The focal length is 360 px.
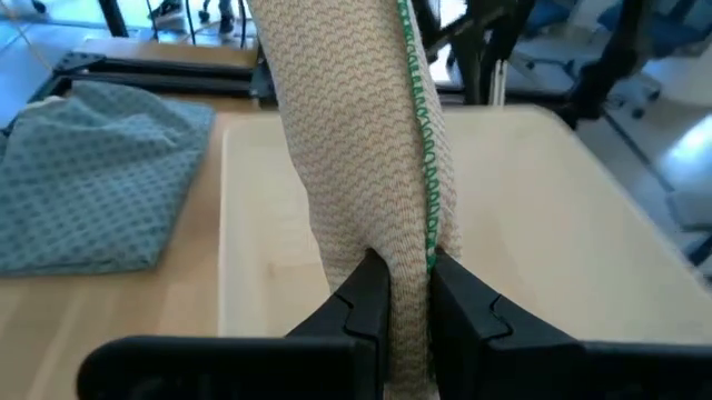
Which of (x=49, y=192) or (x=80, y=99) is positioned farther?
(x=80, y=99)

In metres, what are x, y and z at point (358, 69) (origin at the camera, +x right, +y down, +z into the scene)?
(0.000, -0.036, 0.097)

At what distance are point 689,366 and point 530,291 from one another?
41.9 centimetres

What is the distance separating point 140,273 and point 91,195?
0.116 metres

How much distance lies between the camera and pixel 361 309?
0.224 ft

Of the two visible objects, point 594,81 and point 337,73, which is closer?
point 337,73

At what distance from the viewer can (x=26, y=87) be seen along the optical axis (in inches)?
73.85

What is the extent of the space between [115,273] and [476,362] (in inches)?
18.10

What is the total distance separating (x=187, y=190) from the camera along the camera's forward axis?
48.7 centimetres

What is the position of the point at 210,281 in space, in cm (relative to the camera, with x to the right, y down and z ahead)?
(-17.3, 9.0, 41.8)

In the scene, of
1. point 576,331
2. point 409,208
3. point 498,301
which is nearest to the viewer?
point 498,301

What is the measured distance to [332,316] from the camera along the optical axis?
66 mm

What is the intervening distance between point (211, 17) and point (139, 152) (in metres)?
2.373

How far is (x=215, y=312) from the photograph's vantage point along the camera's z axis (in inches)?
15.73

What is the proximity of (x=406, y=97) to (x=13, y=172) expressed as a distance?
0.511 meters

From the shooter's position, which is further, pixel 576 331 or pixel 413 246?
pixel 576 331

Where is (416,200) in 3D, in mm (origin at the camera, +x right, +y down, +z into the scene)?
(15, -1, 93)

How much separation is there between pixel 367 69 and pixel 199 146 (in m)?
0.488

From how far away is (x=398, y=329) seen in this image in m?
0.088

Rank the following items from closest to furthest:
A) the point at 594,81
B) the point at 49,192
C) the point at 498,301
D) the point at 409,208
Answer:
the point at 498,301
the point at 409,208
the point at 49,192
the point at 594,81

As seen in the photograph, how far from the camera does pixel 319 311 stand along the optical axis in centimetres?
6.7

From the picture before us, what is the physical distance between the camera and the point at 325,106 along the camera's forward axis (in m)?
0.101

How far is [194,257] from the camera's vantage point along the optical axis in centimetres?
43.3
